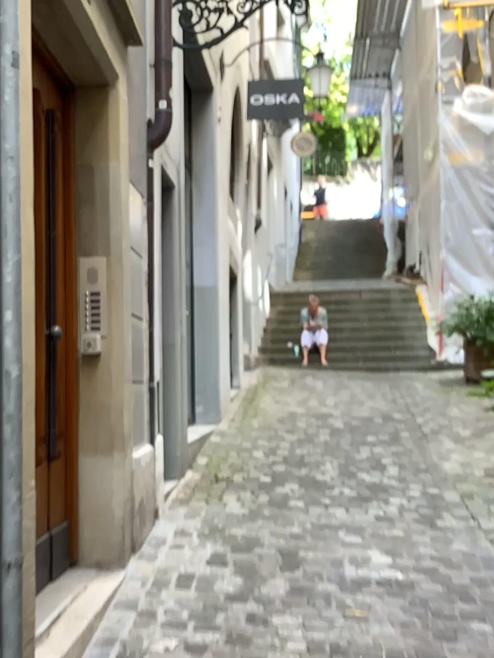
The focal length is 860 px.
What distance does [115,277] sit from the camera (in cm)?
382

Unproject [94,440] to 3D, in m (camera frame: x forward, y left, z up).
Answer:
(3.60, 0.64, -0.47)

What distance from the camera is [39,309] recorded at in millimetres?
3221

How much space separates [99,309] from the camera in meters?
3.68

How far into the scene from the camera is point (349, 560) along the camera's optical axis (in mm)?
3923

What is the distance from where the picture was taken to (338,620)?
3208 mm

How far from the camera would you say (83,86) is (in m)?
3.57

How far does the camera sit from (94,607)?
316 cm

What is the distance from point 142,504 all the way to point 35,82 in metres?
2.21

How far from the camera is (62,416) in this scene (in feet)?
11.3

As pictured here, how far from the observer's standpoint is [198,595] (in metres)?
3.41

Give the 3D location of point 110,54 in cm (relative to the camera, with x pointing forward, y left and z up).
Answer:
(352, 56, 112)

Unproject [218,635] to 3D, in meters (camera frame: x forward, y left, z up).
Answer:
(3.02, 0.10, -1.08)
